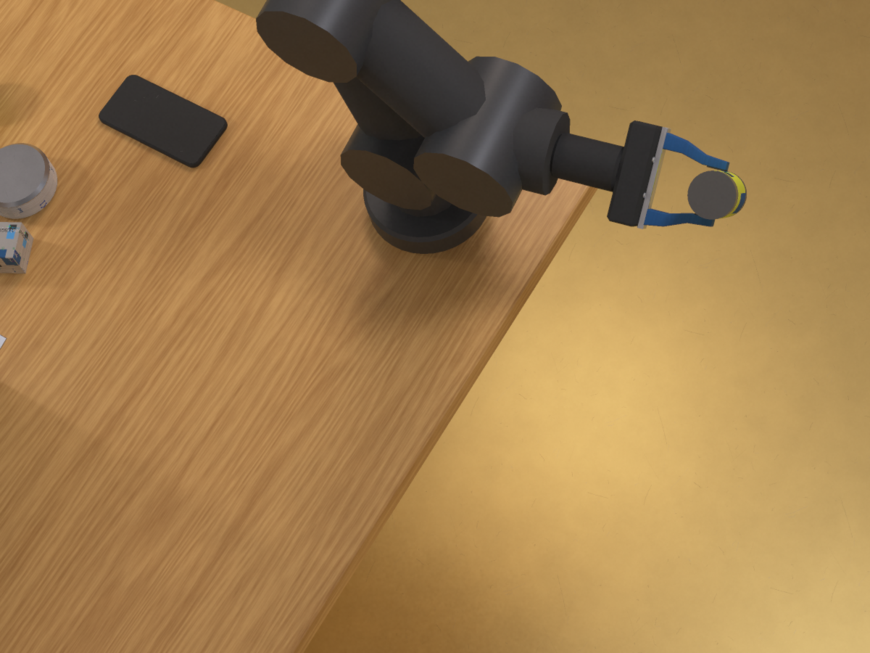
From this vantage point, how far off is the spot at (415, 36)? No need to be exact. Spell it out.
one hundred sixty-three centimetres
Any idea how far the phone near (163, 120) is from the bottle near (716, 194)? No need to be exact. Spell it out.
seventy-four centimetres
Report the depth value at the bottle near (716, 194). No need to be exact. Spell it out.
one hundred fifty-nine centimetres
